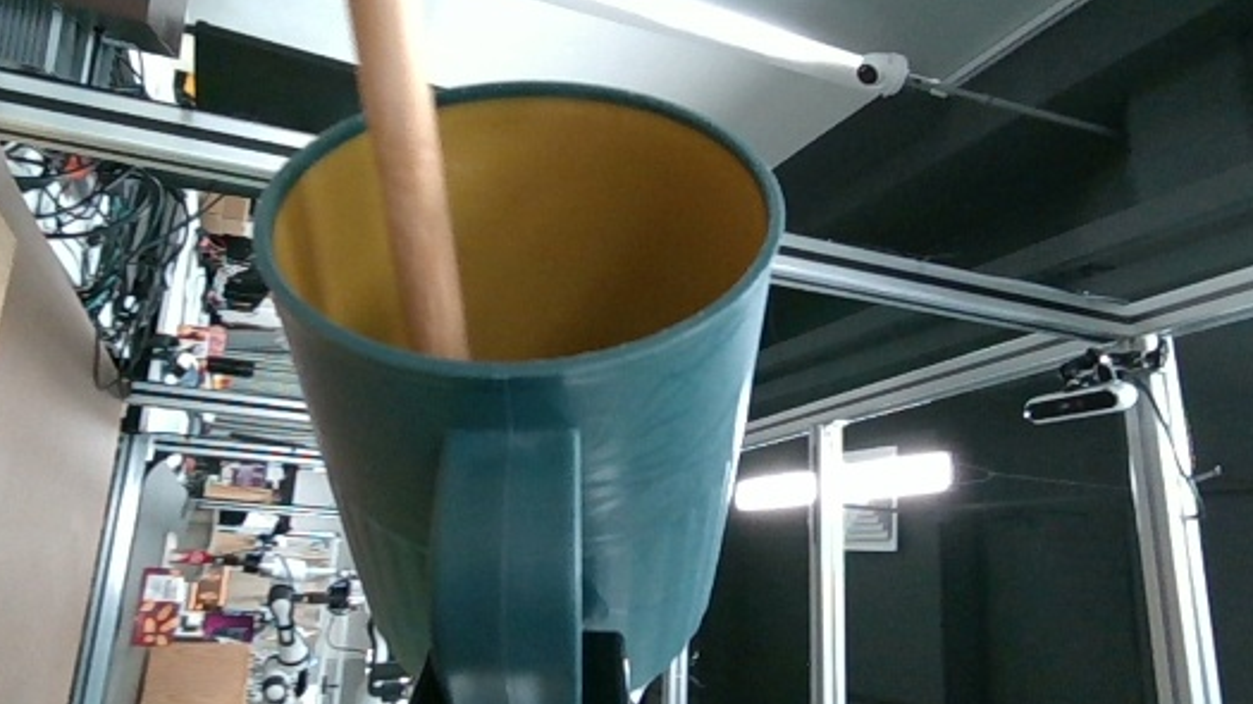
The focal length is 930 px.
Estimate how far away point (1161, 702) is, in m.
0.864
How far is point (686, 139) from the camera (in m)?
0.156
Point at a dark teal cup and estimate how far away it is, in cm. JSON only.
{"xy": [533, 490], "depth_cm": 10.9}
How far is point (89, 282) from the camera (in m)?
1.254
